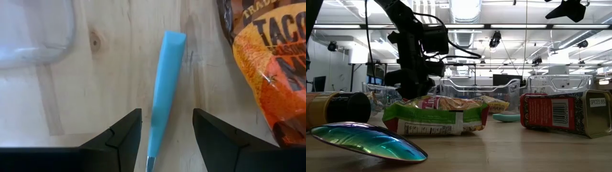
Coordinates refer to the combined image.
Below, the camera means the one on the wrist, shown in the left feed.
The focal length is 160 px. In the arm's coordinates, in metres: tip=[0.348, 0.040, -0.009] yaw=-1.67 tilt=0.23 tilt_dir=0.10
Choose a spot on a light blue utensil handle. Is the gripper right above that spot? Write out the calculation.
Light blue utensil handle: at (165, 81)
Spot straight below the gripper: (168, 114)
Error right in the picture: about -0.002 m
Error up in the picture: about 0.025 m
Picture right, in the arm's axes = (cos(yaw), sin(yaw)) = (cos(-1.67), sin(-1.67)) = (-0.099, -0.995)
Picture up, in the arm's axes = (-sin(yaw), cos(yaw)) = (0.995, -0.099)
Move = error right * picture right + error up * picture up = -0.002 * (-0.099, -0.995) + 0.025 * (0.995, -0.099) = (0.025, 0.000) m
New position = tip + move = (0.348, 0.040) + (0.025, 0.000) = (0.373, 0.040) m
Distance to move = sqrt(0.025^2 + 0.000^2) = 0.025 m
Lined up (within 0.02 m)? 0.025 >= 0.02, so no
